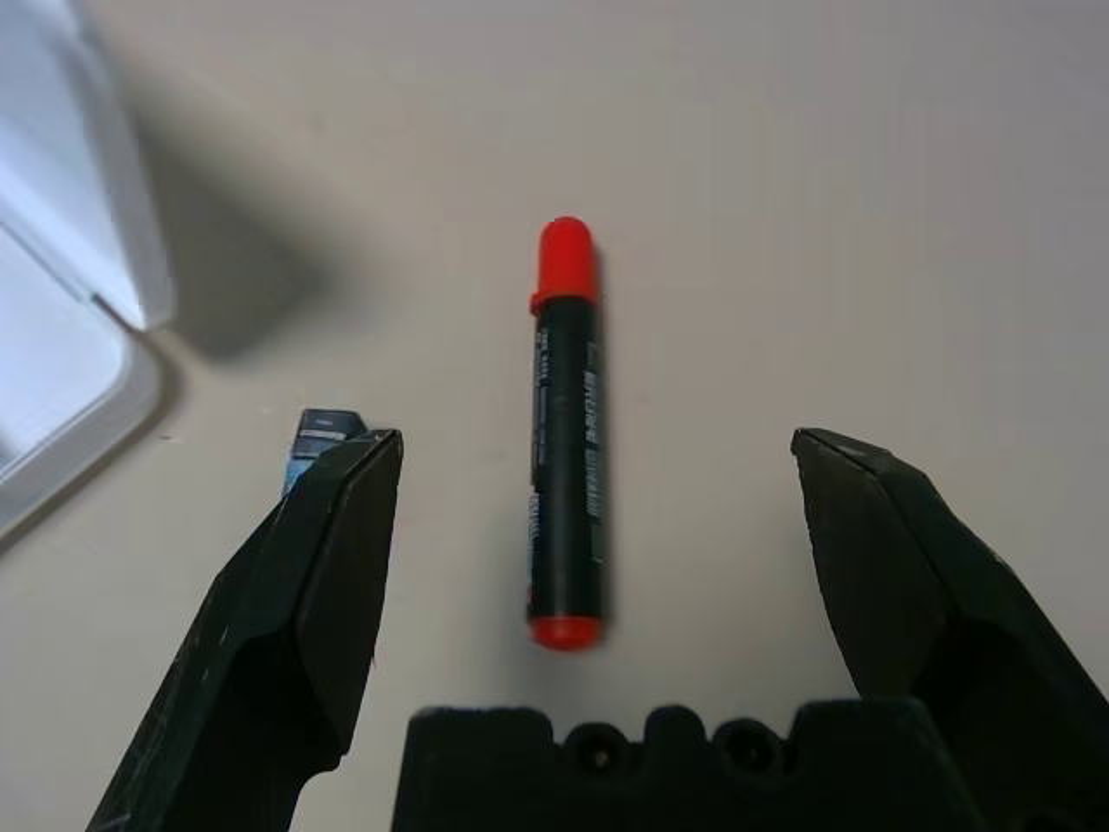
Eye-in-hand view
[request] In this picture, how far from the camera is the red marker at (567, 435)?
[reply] Approximately 7.0 inches.
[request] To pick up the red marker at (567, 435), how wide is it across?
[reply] Around 0.8 inches, I'd say.
